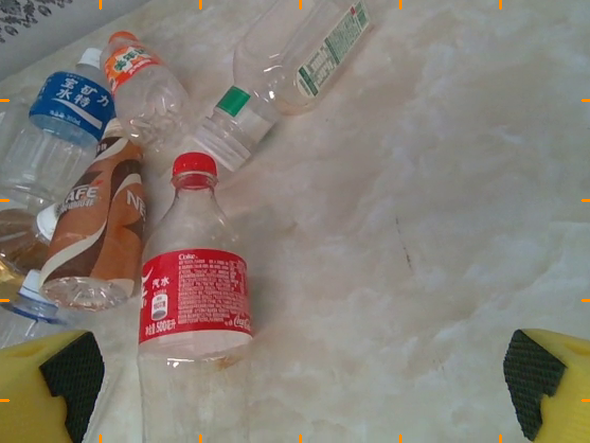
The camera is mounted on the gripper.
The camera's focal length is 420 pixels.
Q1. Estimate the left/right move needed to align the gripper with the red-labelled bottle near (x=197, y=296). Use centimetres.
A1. With respect to the gripper tips, the lateral displacement of the red-labelled bottle near (x=197, y=296) is 5.5 cm to the left.

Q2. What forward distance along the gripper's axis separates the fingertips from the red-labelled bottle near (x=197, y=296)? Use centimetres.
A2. The forward distance from the fingertips along the tool axis to the red-labelled bottle near (x=197, y=296) is 10.5 cm.

